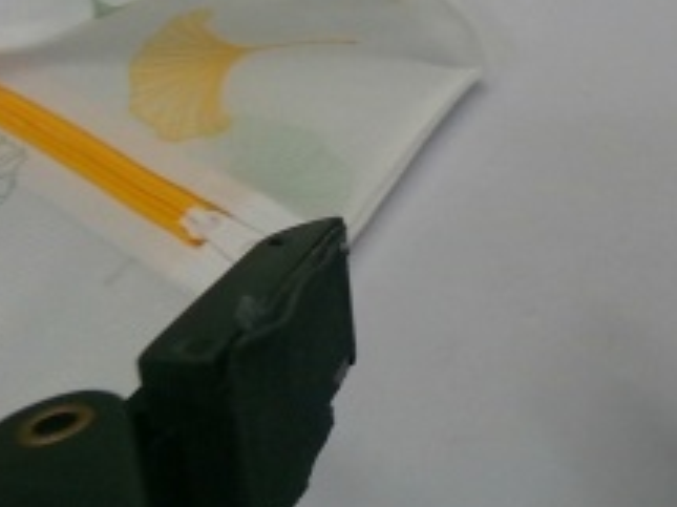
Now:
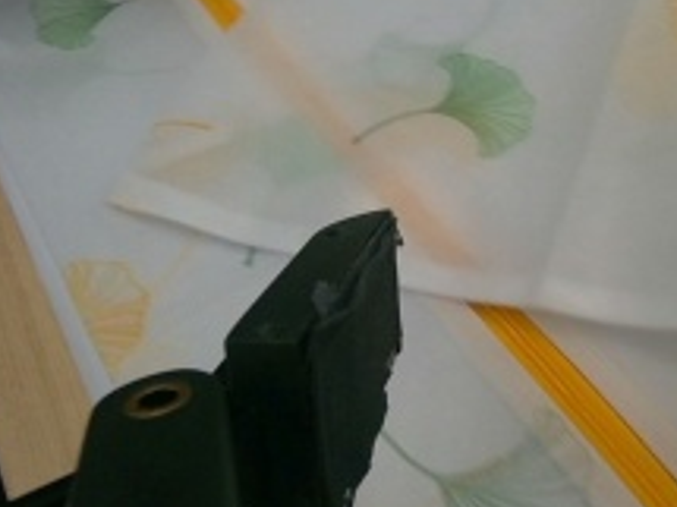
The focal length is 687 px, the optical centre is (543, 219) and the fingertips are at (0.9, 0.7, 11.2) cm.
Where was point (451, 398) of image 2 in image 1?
out of view
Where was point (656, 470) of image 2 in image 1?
[82, 140]
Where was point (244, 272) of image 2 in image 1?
out of view
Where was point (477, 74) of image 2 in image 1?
out of view
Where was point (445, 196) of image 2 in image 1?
out of view
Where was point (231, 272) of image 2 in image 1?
out of view
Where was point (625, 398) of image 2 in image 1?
[60, 101]
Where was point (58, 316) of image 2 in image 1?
out of view
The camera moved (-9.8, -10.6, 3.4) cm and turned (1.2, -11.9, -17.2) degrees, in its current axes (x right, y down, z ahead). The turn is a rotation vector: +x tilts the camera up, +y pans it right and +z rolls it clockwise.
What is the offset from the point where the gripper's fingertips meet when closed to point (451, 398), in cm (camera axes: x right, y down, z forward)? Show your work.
In image 1: out of view, so can't triangulate
Estimated depth: about 17.9 cm
Right of the camera = (x - centre x) * depth / focal length = (451 - 543) * 17.9 / 687 = -2.4 cm
Down from the camera = (y - centre y) * depth / focal length = (398 - 219) * 17.9 / 687 = 4.7 cm
From the fingertips = (right, down, depth) - fingertips = (-2.4, 4.7, 17.9) - (0.9, 0.7, 11.2) = (-3.3, 4.0, 6.7) cm
If I closed now, would that point be between the fingertips? no
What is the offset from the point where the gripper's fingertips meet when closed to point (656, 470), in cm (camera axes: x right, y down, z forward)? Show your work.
In image 1: (82, 140)
Lens distortion: small
Corrected for the turn = (82, 140) rotated by (-1.2, 11.9, 17.2) degrees = (301, 63)
Parallax in y = 63 - 470 = -407 px
Pixels from centre = 63 - 219 = -156 px
Depth = (focal length * move down - pixels from centre * move ahead) / parallax = (687 * (-10.6) - (-156) * 3.4) / (-407) = (-7282.2 - (-530.4)) / (-407) = -6751.8 / (-407) = 16.6 cm
Right of the camera = (x - centre x) * depth / focal length = (656 - 543) * 16.6 / 687 = 2.7 cm
Down from the camera = (y - centre y) * depth / focal length = (470 - 219) * 16.6 / 687 = 6.1 cm
From the fingertips = (right, down, depth) - fingertips = (2.7, 6.1, 16.6) - (0.9, 0.7, 11.2) = (1.8, 5.4, 5.4) cm
If I closed now, would that point be between the fingertips? no
